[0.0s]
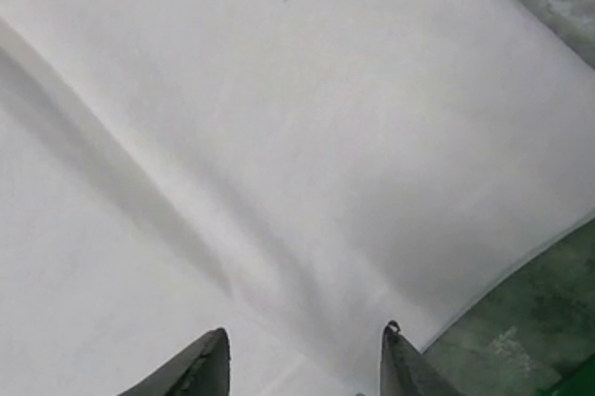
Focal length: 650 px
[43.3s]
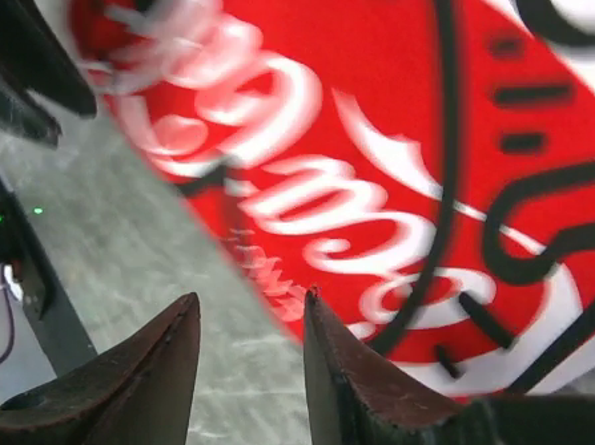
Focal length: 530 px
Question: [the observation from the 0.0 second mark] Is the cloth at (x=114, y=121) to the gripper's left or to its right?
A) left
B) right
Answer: A

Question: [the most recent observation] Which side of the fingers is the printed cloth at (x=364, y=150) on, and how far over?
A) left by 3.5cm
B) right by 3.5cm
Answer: B

